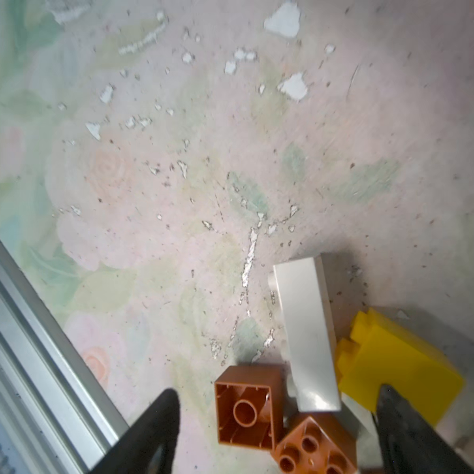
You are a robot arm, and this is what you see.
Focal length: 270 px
**Question:** Tell me which way, left or right, the TCP should go for the brown square plastic brick near (x=248, y=411).
**Answer:** left

**Question:** Tell me which way, left or right, the TCP should go for the long white plastic brick near (x=310, y=336).
**Answer:** right

**Question:** Tell me which way, left or right, the TCP should go for the yellow plastic brick near (x=405, y=369).
**Answer:** right

**Question:** I'd like to know the vertical offset, gripper frame, from my fingers' line to the brown square plastic brick near (x=248, y=411). (Unit: inches) A rough figure will do. Use signs: + is down.
**Answer:** 2

**Question:** How far in the gripper's pointing direction does the long white plastic brick near (x=310, y=336) lie beyond the fingertips (inches)? A rough figure will do.
**Answer:** 1

